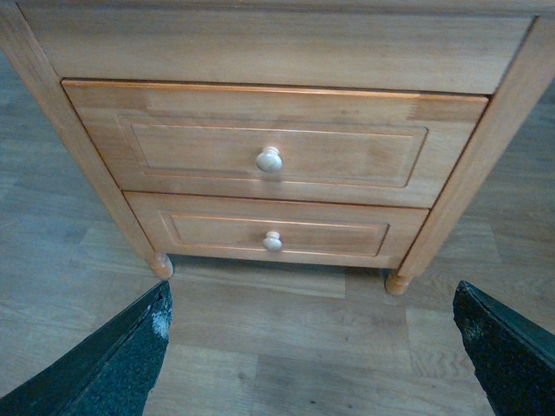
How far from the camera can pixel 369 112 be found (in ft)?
0.984

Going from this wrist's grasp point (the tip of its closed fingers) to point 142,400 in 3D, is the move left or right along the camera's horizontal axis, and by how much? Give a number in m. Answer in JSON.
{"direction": "left", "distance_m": 0.041}

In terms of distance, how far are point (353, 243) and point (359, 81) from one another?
0.804ft

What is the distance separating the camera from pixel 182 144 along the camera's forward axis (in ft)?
1.145

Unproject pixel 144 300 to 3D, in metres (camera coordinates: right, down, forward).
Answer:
(-0.034, 0.022, 0.088)

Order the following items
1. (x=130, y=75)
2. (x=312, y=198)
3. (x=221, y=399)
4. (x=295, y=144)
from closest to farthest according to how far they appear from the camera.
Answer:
(x=130, y=75) → (x=295, y=144) → (x=312, y=198) → (x=221, y=399)

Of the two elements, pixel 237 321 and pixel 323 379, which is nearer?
pixel 323 379

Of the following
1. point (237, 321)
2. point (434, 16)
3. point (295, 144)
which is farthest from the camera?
point (237, 321)

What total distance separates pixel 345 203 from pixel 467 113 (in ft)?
0.511

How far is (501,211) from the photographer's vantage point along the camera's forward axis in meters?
0.712

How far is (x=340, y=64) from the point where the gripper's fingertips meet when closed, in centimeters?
22.1

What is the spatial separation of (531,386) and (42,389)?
96 millimetres

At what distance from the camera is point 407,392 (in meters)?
0.508

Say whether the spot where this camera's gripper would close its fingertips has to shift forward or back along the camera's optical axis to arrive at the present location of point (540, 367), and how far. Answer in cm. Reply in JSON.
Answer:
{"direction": "back", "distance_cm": 3.1}

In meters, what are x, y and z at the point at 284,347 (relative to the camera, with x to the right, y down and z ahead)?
(0.009, 0.217, 0.550)

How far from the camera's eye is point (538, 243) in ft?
2.176

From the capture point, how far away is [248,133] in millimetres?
330

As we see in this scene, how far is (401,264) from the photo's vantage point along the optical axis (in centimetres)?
51.0

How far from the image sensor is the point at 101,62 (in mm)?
286

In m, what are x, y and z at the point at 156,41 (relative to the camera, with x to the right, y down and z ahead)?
(-0.095, -0.133, 0.266)

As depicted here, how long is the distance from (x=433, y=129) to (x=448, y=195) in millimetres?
101

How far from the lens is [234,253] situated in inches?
20.51

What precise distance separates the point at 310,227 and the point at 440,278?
32.3cm

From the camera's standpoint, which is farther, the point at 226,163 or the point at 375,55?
the point at 226,163

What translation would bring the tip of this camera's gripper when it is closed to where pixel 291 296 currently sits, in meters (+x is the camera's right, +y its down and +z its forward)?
(0.016, 0.126, 0.505)

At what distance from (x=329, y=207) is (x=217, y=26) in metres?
0.231

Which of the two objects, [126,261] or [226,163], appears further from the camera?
[126,261]
